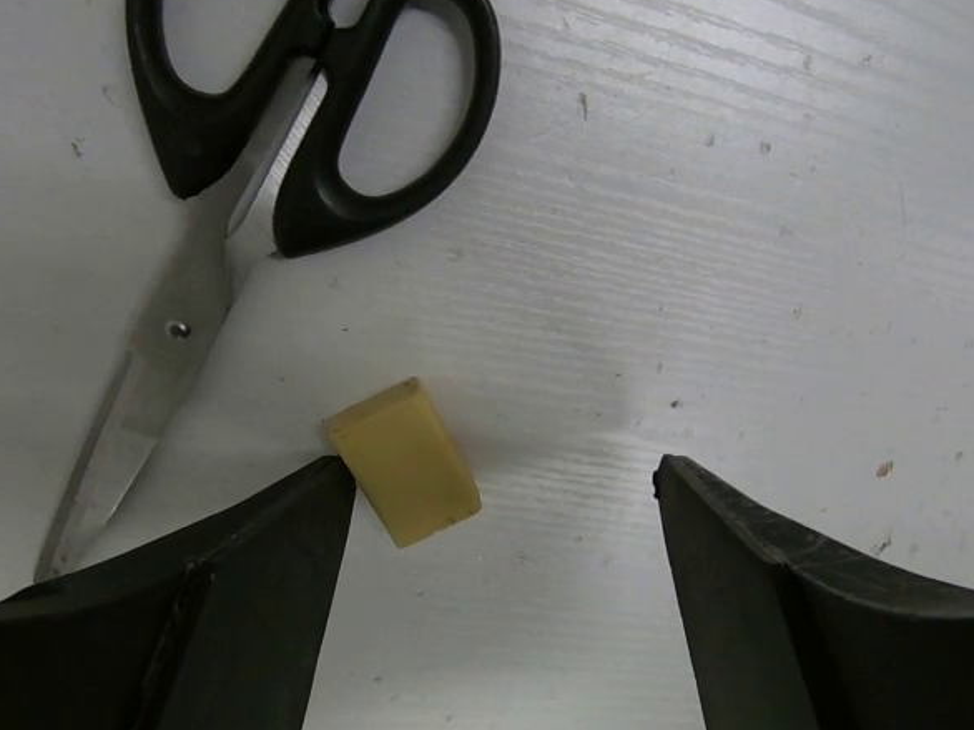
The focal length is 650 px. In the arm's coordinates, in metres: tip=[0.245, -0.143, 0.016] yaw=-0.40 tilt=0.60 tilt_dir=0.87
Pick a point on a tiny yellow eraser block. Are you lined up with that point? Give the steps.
Tiny yellow eraser block: pixel (403, 458)
Where the gripper would land, going straight down: (496, 451)
Offset right in the image ≈ -0.023 m
Offset up in the image ≈ 0.005 m
Image right, in the arm's axes = (cos(yaw), sin(yaw)) = (cos(-0.40), sin(-0.40)) = (0.921, -0.389)
Image up, in the arm's axes = (-sin(yaw), cos(yaw)) = (0.389, 0.921)
Move = offset right × image right + offset up × image up = -0.023 × (0.921, -0.389) + 0.005 × (0.389, 0.921) = (-0.019, 0.014) m
Target = tip + move = (0.245, -0.143) + (-0.019, 0.014) = (0.226, -0.129) m
Distance to move = √((-0.019)² + 0.014²) = 0.024 m
Lined up (within 0.02 m)? 0.024 ≥ 0.02, so no
